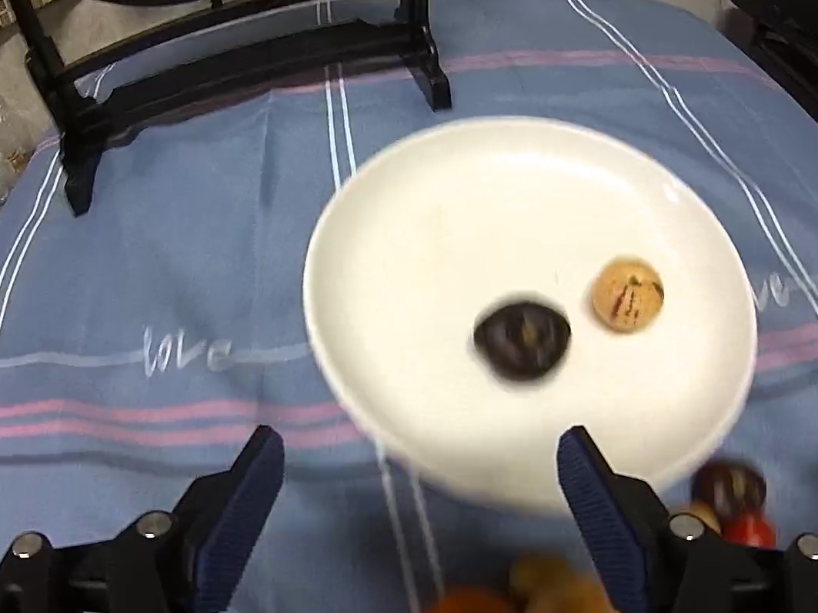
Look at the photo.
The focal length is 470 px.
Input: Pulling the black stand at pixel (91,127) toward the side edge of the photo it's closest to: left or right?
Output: left
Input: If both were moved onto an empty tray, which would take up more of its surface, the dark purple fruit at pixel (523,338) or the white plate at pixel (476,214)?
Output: the white plate
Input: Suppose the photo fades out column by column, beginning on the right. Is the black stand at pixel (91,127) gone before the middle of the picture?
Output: no
